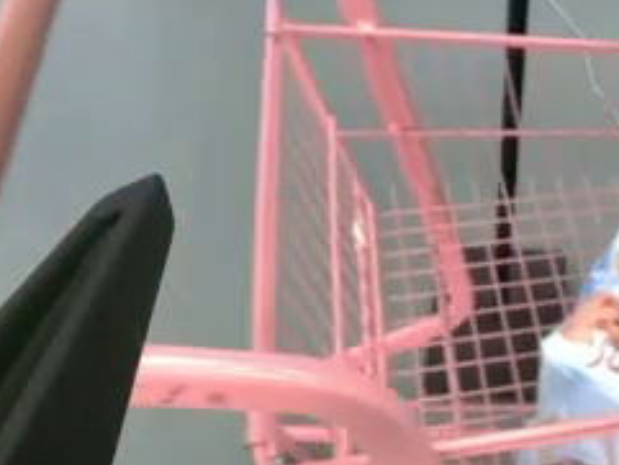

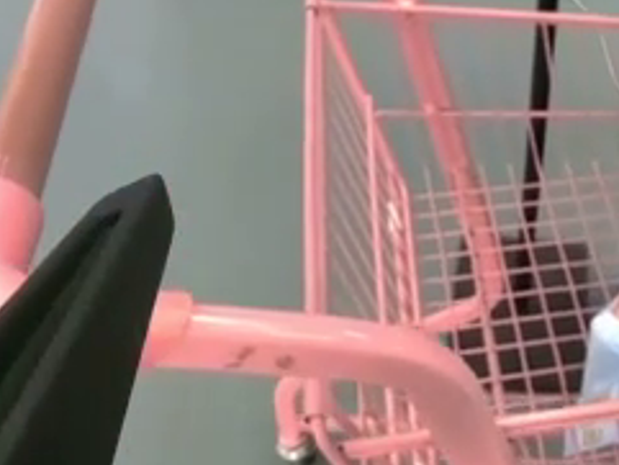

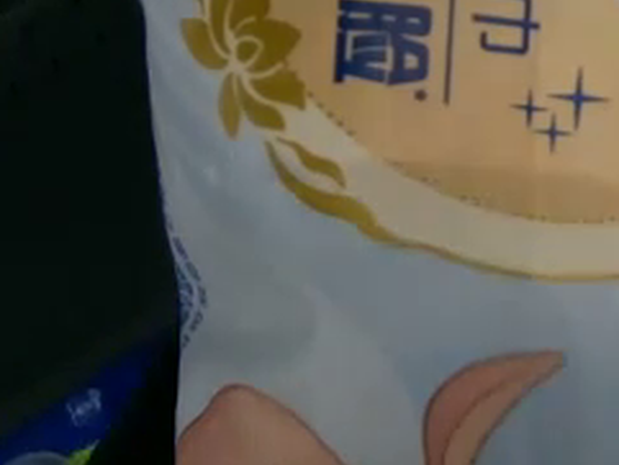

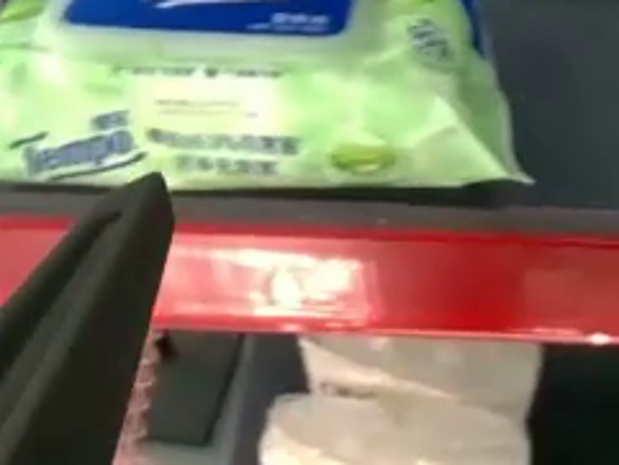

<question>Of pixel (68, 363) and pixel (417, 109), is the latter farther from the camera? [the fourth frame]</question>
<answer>yes</answer>
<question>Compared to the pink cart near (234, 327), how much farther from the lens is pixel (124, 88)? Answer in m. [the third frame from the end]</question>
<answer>1.55 metres</answer>
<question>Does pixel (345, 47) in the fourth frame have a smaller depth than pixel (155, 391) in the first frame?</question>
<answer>yes</answer>
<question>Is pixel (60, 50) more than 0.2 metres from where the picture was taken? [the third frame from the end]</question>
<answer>yes</answer>
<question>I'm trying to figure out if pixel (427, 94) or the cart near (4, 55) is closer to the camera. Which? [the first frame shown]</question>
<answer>the cart near (4, 55)</answer>
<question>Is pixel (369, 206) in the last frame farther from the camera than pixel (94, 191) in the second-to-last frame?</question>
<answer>no</answer>
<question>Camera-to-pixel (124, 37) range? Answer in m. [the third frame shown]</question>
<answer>0.45 metres</answer>
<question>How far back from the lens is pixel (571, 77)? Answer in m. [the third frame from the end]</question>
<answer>1.73 metres</answer>
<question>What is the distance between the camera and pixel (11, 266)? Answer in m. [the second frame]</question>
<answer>0.32 metres</answer>
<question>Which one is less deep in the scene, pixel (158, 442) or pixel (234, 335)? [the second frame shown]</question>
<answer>pixel (234, 335)</answer>
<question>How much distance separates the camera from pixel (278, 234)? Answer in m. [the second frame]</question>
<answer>1.56 metres</answer>
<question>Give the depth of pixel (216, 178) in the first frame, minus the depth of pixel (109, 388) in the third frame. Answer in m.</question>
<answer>1.38 metres</answer>
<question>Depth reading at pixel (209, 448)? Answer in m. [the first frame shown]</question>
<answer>1.26 metres</answer>
